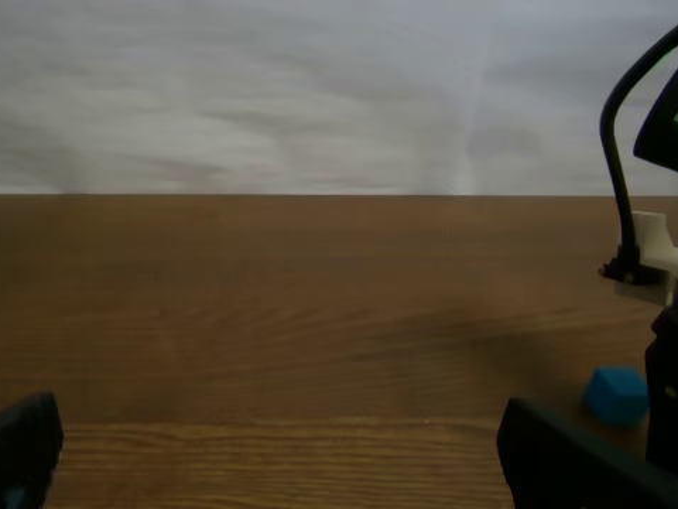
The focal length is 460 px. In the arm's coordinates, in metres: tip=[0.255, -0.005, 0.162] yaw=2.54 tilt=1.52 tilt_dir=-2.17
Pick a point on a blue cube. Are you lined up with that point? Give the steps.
Blue cube: pixel (616, 396)
Spot straight below the gripper: below the image
Offset right in the image: about 0.217 m
Offset up in the image: about 0.162 m
Image right, in the arm's axes = (cos(yaw), sin(yaw)) = (cos(2.54), sin(2.54)) = (-0.824, 0.566)
Image up, in the arm's axes = (-sin(yaw), cos(yaw)) = (-0.566, -0.824)
Move = offset right * image right + offset up * image up = 0.217 * (-0.824, 0.566) + 0.162 * (-0.566, -0.824) = (-0.270, -0.011) m
Target = tip + move = (0.255, -0.005) + (-0.270, -0.011) = (-0.015, -0.016) m
Distance to move = sqrt((-0.270)^2 + (-0.011)^2) = 0.270 m
Lined up (within 0.02 m)? 0.270 >= 0.02, so no
